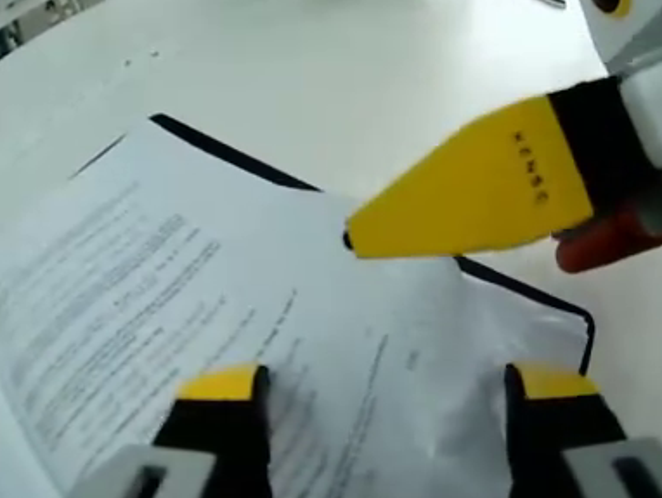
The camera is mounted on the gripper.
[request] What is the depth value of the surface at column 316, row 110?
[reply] 247mm
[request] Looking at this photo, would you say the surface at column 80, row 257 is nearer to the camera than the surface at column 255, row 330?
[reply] no
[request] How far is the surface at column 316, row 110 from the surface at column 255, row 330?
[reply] 169mm
